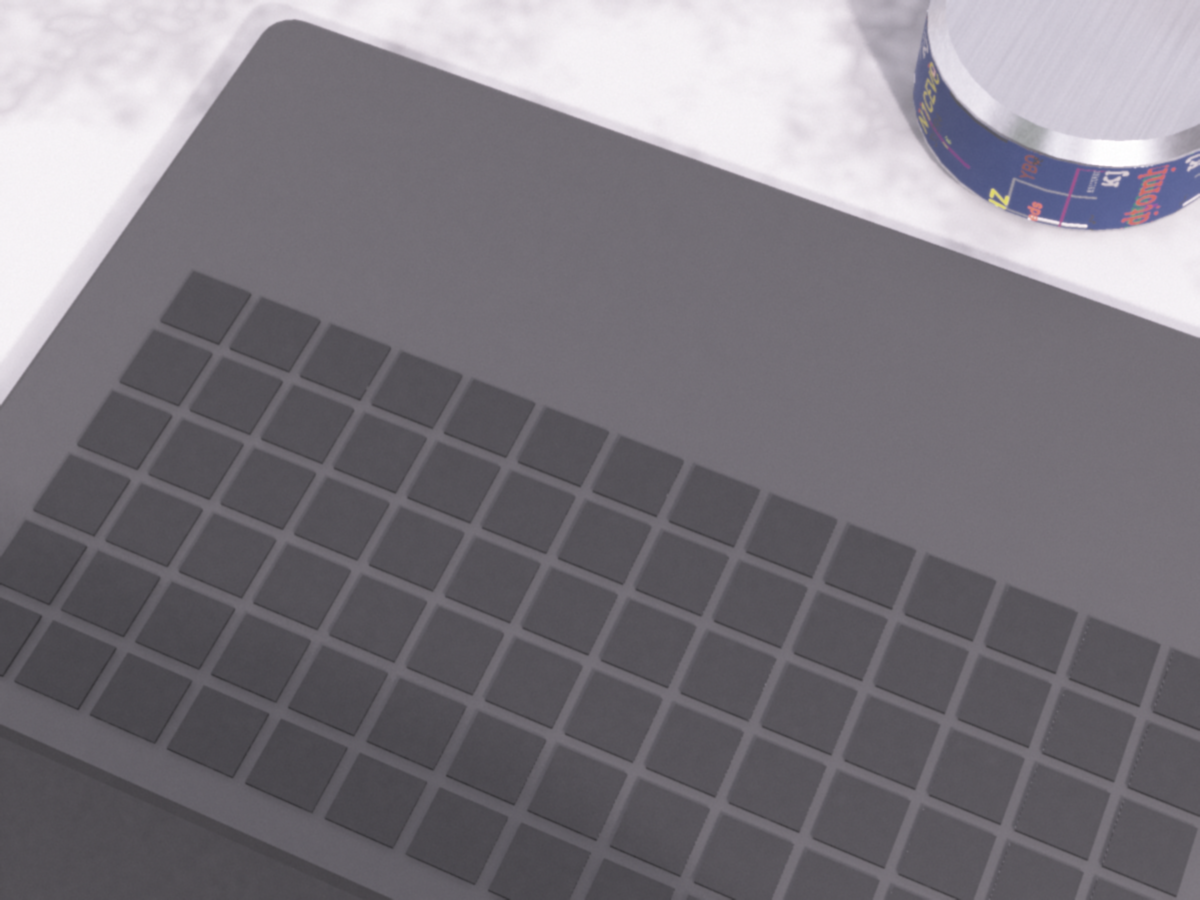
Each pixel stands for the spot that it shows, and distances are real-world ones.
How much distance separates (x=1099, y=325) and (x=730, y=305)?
0.089m

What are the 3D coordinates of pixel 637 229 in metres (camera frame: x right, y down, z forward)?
(0.009, -0.055, 0.510)

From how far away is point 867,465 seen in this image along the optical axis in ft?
1.563

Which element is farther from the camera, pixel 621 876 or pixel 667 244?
pixel 667 244

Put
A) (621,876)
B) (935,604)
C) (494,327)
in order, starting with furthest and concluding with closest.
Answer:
(494,327) > (935,604) > (621,876)

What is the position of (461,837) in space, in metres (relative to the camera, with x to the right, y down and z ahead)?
(-0.029, 0.081, 0.429)

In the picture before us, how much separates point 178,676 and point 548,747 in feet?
0.269

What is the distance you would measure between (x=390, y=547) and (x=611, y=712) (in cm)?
6.4

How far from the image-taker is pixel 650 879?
42.4 cm

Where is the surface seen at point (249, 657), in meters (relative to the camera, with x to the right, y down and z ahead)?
(-0.077, 0.045, 0.449)

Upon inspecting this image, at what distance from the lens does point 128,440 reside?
0.477 m

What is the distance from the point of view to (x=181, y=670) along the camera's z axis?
1.471 ft

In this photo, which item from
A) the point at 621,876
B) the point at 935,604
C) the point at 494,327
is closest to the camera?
the point at 621,876

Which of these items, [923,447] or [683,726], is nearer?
[683,726]

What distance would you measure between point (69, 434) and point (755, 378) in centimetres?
16.1

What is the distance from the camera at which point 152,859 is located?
1.284 ft

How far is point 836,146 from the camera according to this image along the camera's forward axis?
21.25 inches

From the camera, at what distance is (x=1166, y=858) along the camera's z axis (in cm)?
42.8

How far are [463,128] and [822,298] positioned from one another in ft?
0.339

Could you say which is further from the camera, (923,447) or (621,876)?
(923,447)

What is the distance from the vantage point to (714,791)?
1.425 ft

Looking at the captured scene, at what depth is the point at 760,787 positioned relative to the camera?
1.427 ft

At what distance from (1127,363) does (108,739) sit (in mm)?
251
